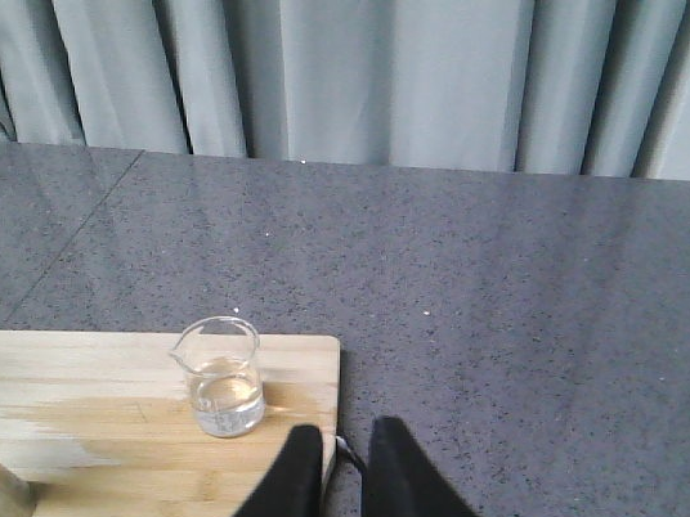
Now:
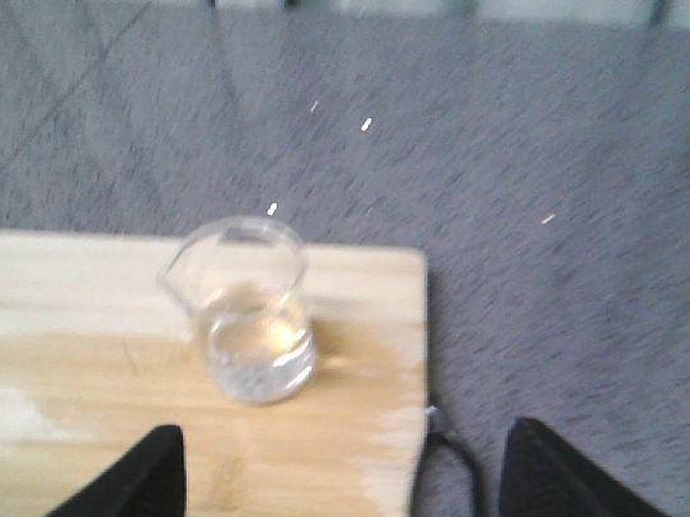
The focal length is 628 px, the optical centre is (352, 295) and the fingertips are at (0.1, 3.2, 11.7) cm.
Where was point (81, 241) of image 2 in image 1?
[102, 335]
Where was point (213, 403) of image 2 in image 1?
[197, 438]
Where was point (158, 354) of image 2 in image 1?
[160, 408]
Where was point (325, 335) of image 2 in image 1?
[270, 392]
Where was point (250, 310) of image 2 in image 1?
[224, 376]
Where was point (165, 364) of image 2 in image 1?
[165, 414]
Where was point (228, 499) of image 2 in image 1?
[208, 494]
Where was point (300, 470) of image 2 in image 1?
[254, 475]
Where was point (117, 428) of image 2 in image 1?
[137, 456]
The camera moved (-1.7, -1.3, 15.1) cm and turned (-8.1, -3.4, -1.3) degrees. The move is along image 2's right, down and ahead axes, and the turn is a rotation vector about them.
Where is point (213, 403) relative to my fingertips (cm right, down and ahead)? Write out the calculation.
In image 1: (197, 438)
Lens distortion: small
Corrected for the turn = (197, 438) rotated by (8.1, 3.4, 1.3) degrees = (237, 343)
Shift in y = 343 - 403 = -60 px
Pixels from centre = 343 - 295 = 48 px
Depth = (focal length · move down - pixels from centre · move ahead) / shift = (628 · (-1.3) - 48 · 15.1) / (-60) = (-816.4 - 724.8) / (-60) = -1541.2 / (-60) = 25.7 cm
Right of the camera = (x - centre x) · depth / focal length = (213 - 352) · 25.7 / 628 = -5.7 cm
Down from the camera = (y - centre y) · depth / focal length = (403 - 295) · 25.7 / 628 = 4.4 cm
From the fingertips = (right, down, depth) - fingertips = (-5.7, 4.4, 25.7) - (0.1, 3.2, 11.7) = (-5.8, 1.2, 14.0) cm
Between the fingers? no
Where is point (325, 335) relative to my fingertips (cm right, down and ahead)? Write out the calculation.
In image 1: (270, 392)
Lens distortion: small
Corrected for the turn = (270, 392) rotated by (8.1, 3.4, 1.3) degrees = (307, 301)
Shift in y = 301 - 335 = -34 px
Pixels from centre = 301 - 295 = 6 px
Depth = (focal length · move down - pixels from centre · move ahead) / shift = (628 · (-1.3) - 6 · 15.1) / (-34) = (-816.4 - 90.6) / (-34) = -907 / (-34) = 26.7 cm
Right of the camera = (x - centre x) · depth / focal length = (325 - 352) · 26.7 / 628 = -1.1 cm
Down from the camera = (y - centre y) · depth / focal length = (335 - 295) · 26.7 / 628 = 1.7 cm
From the fingertips = (right, down, depth) - fingertips = (-1.1, 1.7, 26.7) - (0.1, 3.2, 11.7) = (-1.2, -1.5, 15.0) cm
Between the fingers? no
